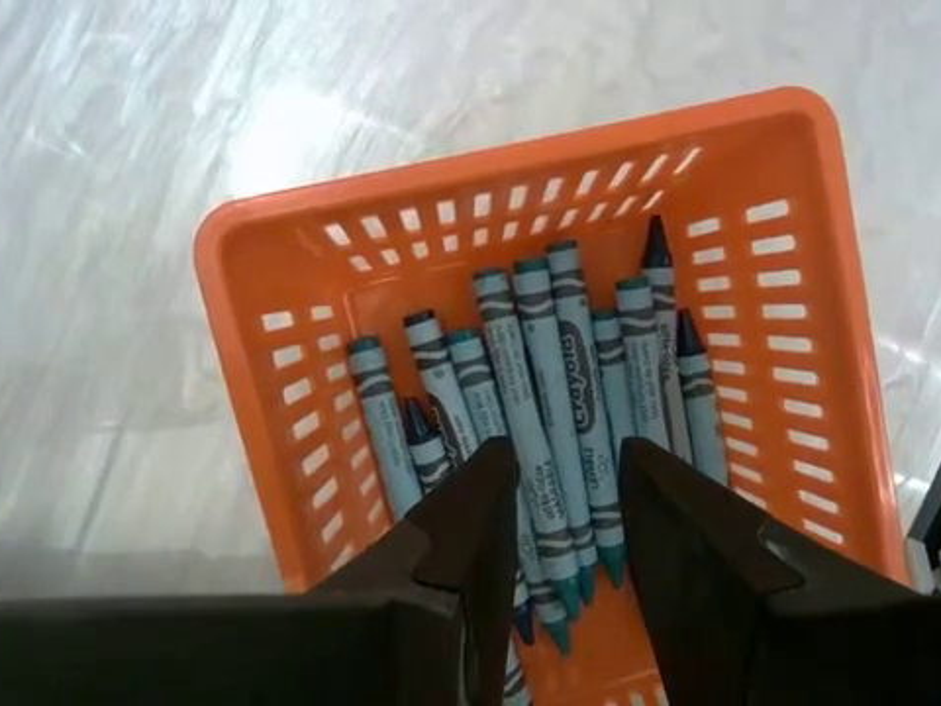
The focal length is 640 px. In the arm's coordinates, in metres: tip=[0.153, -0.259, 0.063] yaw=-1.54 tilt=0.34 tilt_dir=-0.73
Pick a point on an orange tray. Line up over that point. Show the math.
Orange tray: pixel (798, 314)
Spot straight below the gripper: (512, 424)
Gap right in the image ≈ 0.049 m
Gap up in the image ≈ 0.027 m
Image right, in the arm's axes = (cos(yaw), sin(yaw)) = (cos(-1.54), sin(-1.54)) = (0.031, -1.000)
Image up, in the arm's axes = (-sin(yaw), cos(yaw)) = (1.000, 0.031)
Move = gap right × image right + gap up × image up = 0.049 × (0.031, -1.000) + 0.027 × (1.000, 0.031) = (0.029, -0.048) m
Goal = tip + move = (0.153, -0.259) + (0.029, -0.048) = (0.182, -0.307) m
Distance to move = √(0.029² + (-0.048)²) = 0.056 m
Already lined up (within 0.02 m)? 0.056 ≥ 0.02, so no
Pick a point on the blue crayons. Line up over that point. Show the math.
Blue crayons: pixel (553, 403)
Spot straight below the gripper: (512, 424)
Gap right in the image ≈ 0.010 m
Gap up in the image ≈ 0.005 m
Image right, in the arm's axes = (cos(yaw), sin(yaw)) = (cos(-1.54), sin(-1.54)) = (0.031, -1.000)
Image up, in the arm's axes = (-sin(yaw), cos(yaw)) = (1.000, 0.031)
Move = gap right × image right + gap up × image up = 0.010 × (0.031, -1.000) + 0.005 × (1.000, 0.031) = (0.005, -0.010) m
Goal = tip + move = (0.153, -0.259) + (0.005, -0.010) = (0.158, -0.269) m
Distance to move = √(0.005² + (-0.010)²) = 0.011 m
Already lined up (within 0.02 m)? 0.011 < 0.02, so yes
